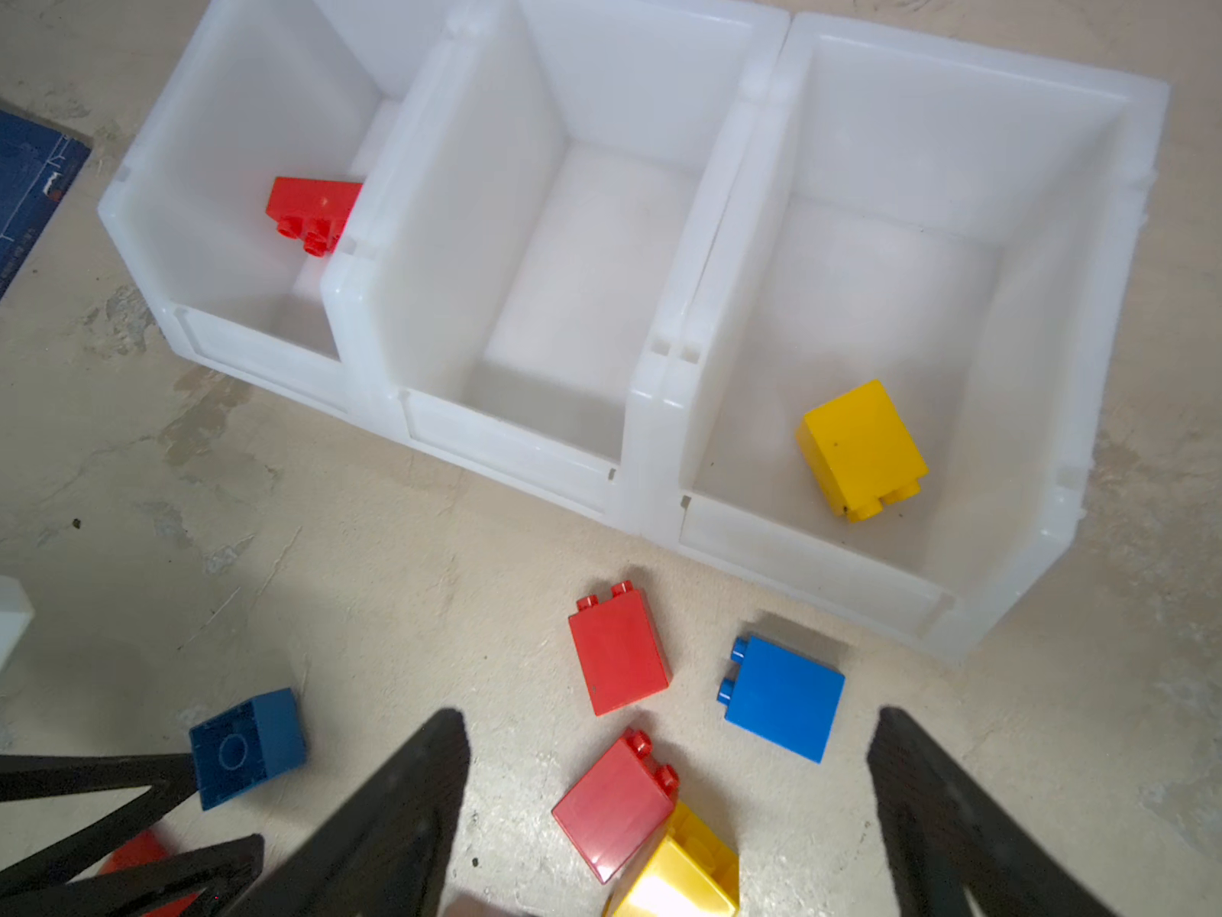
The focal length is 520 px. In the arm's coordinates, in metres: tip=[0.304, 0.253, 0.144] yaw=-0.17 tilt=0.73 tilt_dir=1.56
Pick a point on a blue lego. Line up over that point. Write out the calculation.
Blue lego: at (782, 695)
Going straight down, the gripper lands at: (707, 660)
Gap right in the image ≈ 0.029 m
Gap up in the image ≈ -0.010 m
Image right, in the arm's axes = (cos(yaw), sin(yaw)) = (cos(-0.17), sin(-0.17)) = (0.986, -0.169)
Image up, in the arm's axes = (-sin(yaw), cos(yaw)) = (0.169, 0.986)
Move = gap right × image right + gap up × image up = 0.029 × (0.986, -0.169) + (-0.010) × (0.169, 0.986) = (0.027, -0.015) m
New position = tip + move = (0.304, 0.253) + (0.027, -0.015) = (0.331, 0.238) m
Distance to move = √(0.027² + (-0.015)²) = 0.031 m
Already lined up (within 0.02 m)? 0.031 ≥ 0.02, so no
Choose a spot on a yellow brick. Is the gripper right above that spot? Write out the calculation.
Yellow brick: at (858, 450)
Going straight down, the gripper lands at: (707, 660)
Gap right in the image ≈ 0.060 m
Gap up in the image ≈ 0.073 m
Image right, in the arm's axes = (cos(yaw), sin(yaw)) = (cos(-0.17), sin(-0.17)) = (0.986, -0.169)
Image up, in the arm's axes = (-sin(yaw), cos(yaw)) = (0.169, 0.986)
Move = gap right × image right + gap up × image up = 0.060 × (0.986, -0.169) + 0.073 × (0.169, 0.986) = (0.071, 0.062) m
New position = tip + move = (0.304, 0.253) + (0.071, 0.062) = (0.375, 0.315) m
Distance to move = √(0.071² + 0.062²) = 0.094 m
Lined up (within 0.02 m)? 0.094 ≥ 0.02, so no
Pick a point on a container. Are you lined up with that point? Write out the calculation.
Container: at (696, 215)
Going straight down, the gripper lands at: (707, 660)
Gap right in the image ≈ 0.005 m (measured parallel to the ground, though from here the point appears left of the landing spot)
Gap up in the image ≈ 0.139 m
Image right, in the arm's axes = (cos(yaw), sin(yaw)) = (cos(-0.17), sin(-0.17)) = (0.986, -0.169)
Image up, in the arm's axes = (-sin(yaw), cos(yaw)) = (0.169, 0.986)
Move = gap right × image right + gap up × image up = 0.005 × (0.986, -0.169) + 0.139 × (0.169, 0.986) = (0.028, 0.136) m
New position = tip + move = (0.304, 0.253) + (0.028, 0.136) = (0.332, 0.389) m
Distance to move = √(0.028² + 0.136²) = 0.139 m
Lined up (within 0.02 m)? 0.139 ≥ 0.02, so no
